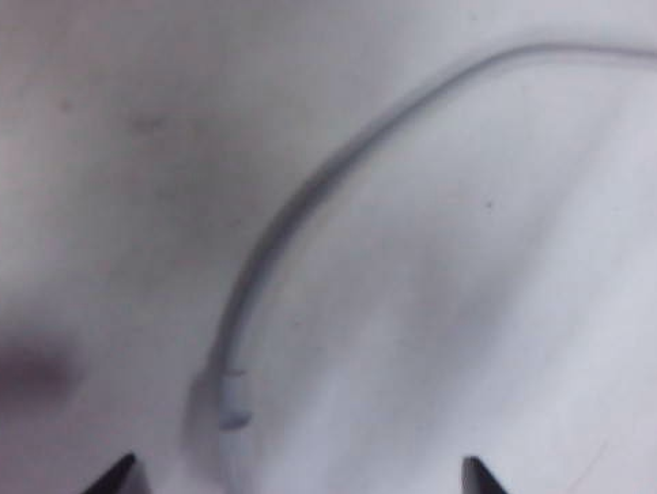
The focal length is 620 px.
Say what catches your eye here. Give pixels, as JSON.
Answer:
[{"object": "Type-C charging cable", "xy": [323, 181]}]

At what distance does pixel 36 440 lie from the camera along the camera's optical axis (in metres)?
0.117

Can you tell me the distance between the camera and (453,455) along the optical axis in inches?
6.37

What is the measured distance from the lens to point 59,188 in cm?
10.4

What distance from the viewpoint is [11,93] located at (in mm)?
97

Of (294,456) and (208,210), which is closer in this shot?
(208,210)

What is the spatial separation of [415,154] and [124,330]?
6.7 cm

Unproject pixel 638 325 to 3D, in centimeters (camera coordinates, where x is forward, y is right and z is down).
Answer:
(17.6, 9.0, 2.3)

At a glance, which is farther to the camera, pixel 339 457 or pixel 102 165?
pixel 339 457

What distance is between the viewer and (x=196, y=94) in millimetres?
108

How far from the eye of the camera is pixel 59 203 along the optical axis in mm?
105

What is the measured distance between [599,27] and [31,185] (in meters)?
0.123

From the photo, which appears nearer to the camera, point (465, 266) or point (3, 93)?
point (3, 93)

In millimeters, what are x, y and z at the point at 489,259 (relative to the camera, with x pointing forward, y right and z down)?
(146, 38, 3)

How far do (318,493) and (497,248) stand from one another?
0.234ft

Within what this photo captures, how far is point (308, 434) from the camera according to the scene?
0.141 meters

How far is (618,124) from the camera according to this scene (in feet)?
0.493

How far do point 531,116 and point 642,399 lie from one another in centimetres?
10.3
